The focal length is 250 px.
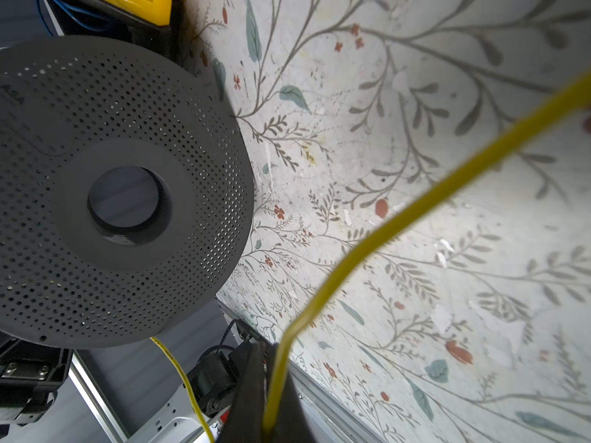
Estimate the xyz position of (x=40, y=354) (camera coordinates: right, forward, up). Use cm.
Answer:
(-21.1, 18.4, -10.4)

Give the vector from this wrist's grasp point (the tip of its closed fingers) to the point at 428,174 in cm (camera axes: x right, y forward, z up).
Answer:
(6.6, 1.5, 6.7)

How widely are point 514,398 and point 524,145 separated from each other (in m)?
0.112

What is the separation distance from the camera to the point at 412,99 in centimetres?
10.0

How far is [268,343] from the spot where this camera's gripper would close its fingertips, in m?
0.412

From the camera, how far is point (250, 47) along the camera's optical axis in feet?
0.499

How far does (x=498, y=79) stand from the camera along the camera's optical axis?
81 mm

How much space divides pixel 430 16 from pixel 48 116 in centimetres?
19.7

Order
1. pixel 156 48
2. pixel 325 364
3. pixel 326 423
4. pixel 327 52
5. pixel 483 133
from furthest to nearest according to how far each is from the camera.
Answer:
pixel 326 423, pixel 325 364, pixel 156 48, pixel 327 52, pixel 483 133

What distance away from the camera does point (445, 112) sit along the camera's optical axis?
95 millimetres

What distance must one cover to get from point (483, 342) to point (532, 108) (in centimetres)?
9.6

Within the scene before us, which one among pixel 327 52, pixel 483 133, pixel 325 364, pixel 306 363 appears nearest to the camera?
pixel 483 133

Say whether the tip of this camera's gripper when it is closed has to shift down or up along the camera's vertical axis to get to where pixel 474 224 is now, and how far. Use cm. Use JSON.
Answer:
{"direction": "up", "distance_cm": 4.7}

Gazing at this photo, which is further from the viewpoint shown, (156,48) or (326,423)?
(326,423)

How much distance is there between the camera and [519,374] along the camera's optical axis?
0.398 ft

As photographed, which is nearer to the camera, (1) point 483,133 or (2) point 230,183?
(1) point 483,133

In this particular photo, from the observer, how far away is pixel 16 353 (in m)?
0.175

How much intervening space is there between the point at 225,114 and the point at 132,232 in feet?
0.397

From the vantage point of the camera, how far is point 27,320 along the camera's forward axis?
0.138 metres

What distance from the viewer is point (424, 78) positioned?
94mm

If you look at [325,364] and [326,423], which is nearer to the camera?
[325,364]

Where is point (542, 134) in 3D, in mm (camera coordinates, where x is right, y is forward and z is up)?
(70, 80, 24)

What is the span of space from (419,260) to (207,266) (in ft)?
0.552

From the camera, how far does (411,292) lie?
146 mm

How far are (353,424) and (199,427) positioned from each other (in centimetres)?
28.7

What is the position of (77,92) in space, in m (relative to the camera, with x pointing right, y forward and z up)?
(-0.136, 0.138, 0.075)

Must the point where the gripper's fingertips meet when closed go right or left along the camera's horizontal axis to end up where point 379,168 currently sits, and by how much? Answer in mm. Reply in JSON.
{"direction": "right", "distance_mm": 52}
